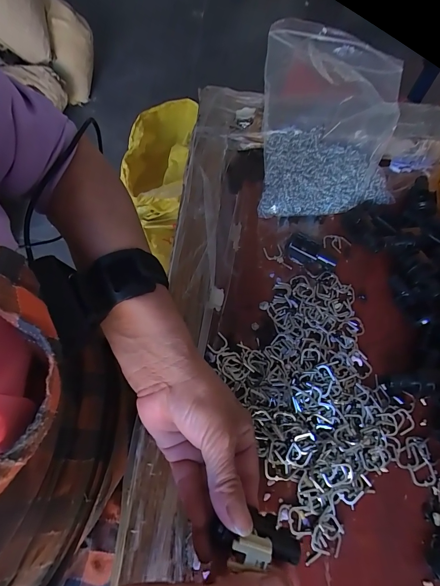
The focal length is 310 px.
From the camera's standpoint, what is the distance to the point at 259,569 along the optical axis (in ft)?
0.530

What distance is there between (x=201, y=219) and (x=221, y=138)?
0.428ft

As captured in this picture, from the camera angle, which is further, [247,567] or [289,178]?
[289,178]

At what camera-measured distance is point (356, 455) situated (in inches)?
9.90

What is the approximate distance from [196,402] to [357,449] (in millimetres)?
155

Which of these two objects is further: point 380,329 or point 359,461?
point 380,329

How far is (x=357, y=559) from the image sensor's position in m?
0.229

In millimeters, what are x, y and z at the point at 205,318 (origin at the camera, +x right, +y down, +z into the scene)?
(-14, 24, 292)

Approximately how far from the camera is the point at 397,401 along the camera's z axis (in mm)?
269

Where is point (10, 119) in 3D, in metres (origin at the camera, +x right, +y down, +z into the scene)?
(-0.127, -0.105, 0.187)

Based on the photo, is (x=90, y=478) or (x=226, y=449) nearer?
(x=226, y=449)

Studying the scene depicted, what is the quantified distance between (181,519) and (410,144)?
455 mm

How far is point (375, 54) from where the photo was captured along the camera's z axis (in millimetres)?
387

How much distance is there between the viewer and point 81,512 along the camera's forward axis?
0.267 m

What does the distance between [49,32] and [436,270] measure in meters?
1.868

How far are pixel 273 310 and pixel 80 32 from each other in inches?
80.45

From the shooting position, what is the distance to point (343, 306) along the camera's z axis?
1.015 ft

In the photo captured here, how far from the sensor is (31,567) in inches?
9.11

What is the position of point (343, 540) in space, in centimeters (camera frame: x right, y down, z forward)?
(9.3, 18.8, 23.4)

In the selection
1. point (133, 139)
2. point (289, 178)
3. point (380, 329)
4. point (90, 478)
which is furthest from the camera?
point (133, 139)

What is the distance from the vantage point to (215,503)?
0.175m

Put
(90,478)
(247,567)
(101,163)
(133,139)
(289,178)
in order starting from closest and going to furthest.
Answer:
1. (247,567)
2. (101,163)
3. (90,478)
4. (289,178)
5. (133,139)

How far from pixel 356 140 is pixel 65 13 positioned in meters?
1.932
